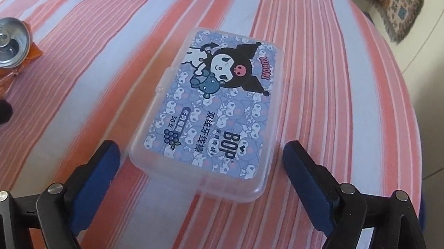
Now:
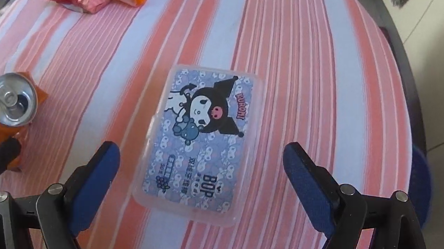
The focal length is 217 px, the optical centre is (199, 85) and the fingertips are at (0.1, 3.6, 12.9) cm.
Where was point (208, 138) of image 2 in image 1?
[230, 94]
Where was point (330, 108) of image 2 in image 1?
[346, 97]
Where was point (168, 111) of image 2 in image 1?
[185, 64]
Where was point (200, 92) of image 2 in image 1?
[222, 51]
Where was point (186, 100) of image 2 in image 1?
[207, 56]
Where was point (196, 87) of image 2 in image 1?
[218, 47]
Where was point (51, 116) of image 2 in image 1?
[43, 75]
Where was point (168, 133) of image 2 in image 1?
[184, 85]
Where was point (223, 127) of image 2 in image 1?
[247, 84]
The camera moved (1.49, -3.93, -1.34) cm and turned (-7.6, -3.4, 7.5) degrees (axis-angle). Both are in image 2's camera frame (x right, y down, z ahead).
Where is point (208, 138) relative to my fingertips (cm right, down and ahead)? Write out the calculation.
In image 1: (230, 94)
Lens distortion: small
With the camera's turn undone = (230, 94) rotated by (7.6, 3.4, -7.5) degrees = (242, 60)
Shift in y = 60 − 138 = -78 px
Pixels from centre = 60 − 85 = -25 px
Depth = (focal length × move down − pixels from centre × move ahead) / shift = (217 × (-3.93) − (-25) × (-1.34)) / (-78) = (-852.81 − 33.5) / (-78) = -886.31 / (-78) = 11.4 cm
Right of the camera = (x − centre x) × depth / focal length = (208 − 199) × 11.4 / 217 = 0.5 cm
Down from the camera = (y − centre y) × depth / focal length = (138 − 85) × 11.4 / 217 = 2.8 cm
From the fingertips = (right, down, depth) − fingertips = (0.5, 2.8, 11.4) − (0.1, 3.6, 12.9) = (0.4, -0.8, -1.5) cm
If I closed now, would that point be between the fingertips? maybe
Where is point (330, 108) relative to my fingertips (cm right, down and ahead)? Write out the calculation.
In image 1: (346, 97)
Lens distortion: too large to triangulate
Depth by eye ≈ 12.8 cm
Right of the camera ≈ 8.9 cm
Down from the camera ≈ 1.6 cm
From the fingertips = (right, down, depth) − fingertips = (8.9, 1.6, 12.8) − (0.1, 3.6, 12.9) = (8.8, -2.0, -0.1) cm
If I closed now, would that point be between the fingertips? no
